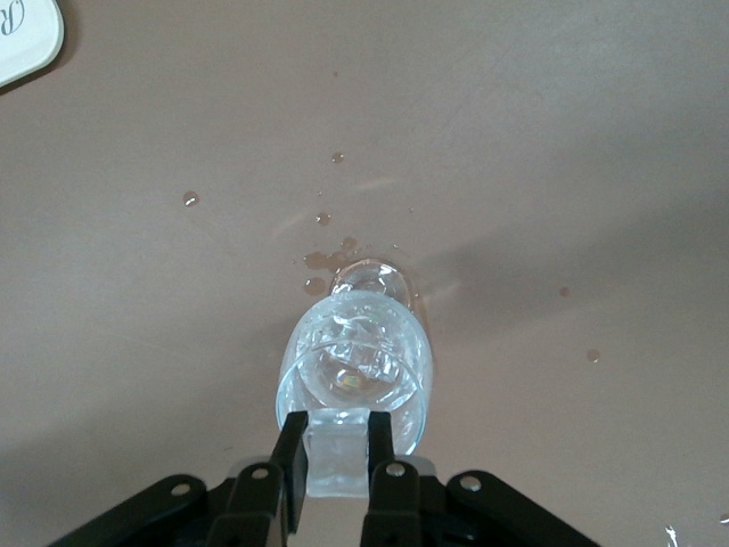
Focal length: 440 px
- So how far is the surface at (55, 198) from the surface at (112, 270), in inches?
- about 3.0 inches
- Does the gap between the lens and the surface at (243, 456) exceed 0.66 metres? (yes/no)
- no
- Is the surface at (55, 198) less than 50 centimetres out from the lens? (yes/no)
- yes
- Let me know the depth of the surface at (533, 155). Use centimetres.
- about 34.6 centimetres
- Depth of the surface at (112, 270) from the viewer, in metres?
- about 0.385 metres
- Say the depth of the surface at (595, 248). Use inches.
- about 14.0 inches
